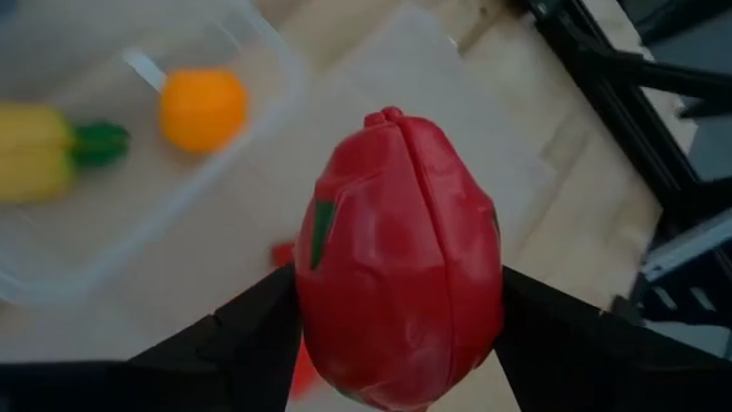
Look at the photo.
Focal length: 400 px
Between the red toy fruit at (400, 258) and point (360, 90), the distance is 29.3 centimetres.
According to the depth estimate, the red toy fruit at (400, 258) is 7.4 centimetres from the camera.
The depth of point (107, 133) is 22.4 centimetres.
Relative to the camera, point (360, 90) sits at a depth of 34.5 centimetres.
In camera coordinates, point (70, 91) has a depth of 24.4 centimetres.
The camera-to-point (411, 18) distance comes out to 39.0 centimetres.
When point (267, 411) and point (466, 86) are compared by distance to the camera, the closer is point (267, 411).
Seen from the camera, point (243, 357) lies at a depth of 6.4 centimetres.
